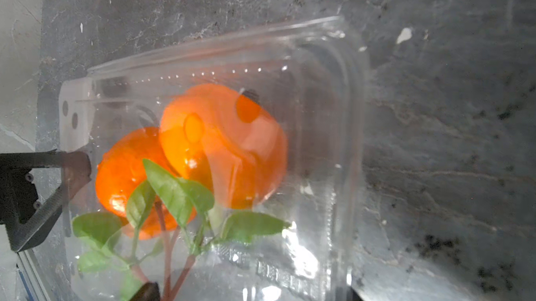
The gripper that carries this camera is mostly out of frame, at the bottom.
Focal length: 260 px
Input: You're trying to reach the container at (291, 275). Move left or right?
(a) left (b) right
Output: (b) right
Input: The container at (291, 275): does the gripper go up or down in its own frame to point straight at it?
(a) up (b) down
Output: (b) down
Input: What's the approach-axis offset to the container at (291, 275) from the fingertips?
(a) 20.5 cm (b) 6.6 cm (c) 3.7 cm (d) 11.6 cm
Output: (c) 3.7 cm
